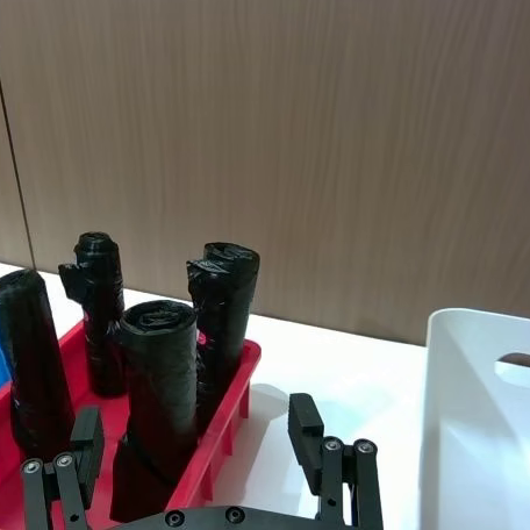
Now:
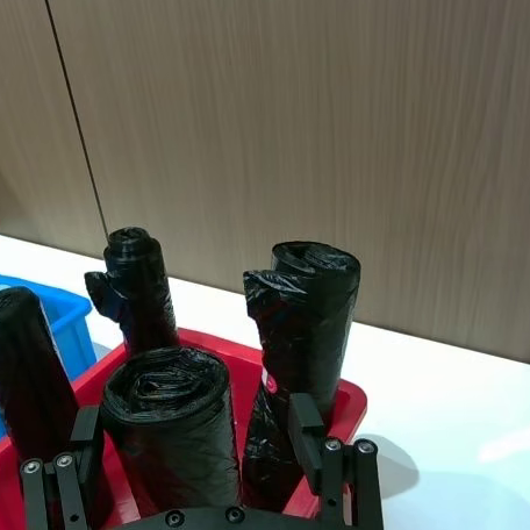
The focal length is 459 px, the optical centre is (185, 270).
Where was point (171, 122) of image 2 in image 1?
[102, 152]
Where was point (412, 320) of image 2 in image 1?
[283, 308]
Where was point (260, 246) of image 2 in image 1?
[172, 256]
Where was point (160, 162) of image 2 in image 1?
[89, 183]
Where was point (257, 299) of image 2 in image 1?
[195, 279]
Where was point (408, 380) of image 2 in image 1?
[282, 349]
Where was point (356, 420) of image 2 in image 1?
[254, 362]
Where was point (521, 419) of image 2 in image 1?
[352, 366]
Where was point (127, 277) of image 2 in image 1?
[94, 267]
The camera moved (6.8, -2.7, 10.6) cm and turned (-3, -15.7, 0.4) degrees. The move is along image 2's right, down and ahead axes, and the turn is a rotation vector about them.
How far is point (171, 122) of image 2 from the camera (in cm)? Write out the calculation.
Same point in image 1: (102, 152)
Lens distortion: small
With the camera's turn undone = (102, 152) rotated by (3, 15.7, -0.4) degrees = (228, 128)
Disparity in x = 228 - 171 = 57 px
Pixels from centre = 228 - 185 = 43 px
Depth = (focal length * move right - pixels from centre * move ahead) / disparity = (459 * 6.8 - 43 * 10.6) / 57 = (3121.2 - 455.8) / 57 = 2665.4 / 57 = 46.8 cm
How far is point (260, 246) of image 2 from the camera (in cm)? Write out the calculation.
Same point in image 1: (172, 256)
Lens distortion: small
With the camera's turn undone = (172, 256) rotated by (3, 15.7, -0.4) degrees = (300, 231)
Disparity in x = 300 - 260 = 40 px
Pixels from centre = 300 - 185 = 115 px
Depth = (focal length * move right - pixels from centre * move ahead) / disparity = (459 * 6.8 - 115 * 10.6) / 40 = (3121.2 - 1219) / 40 = 1902.2 / 40 = 47.6 cm
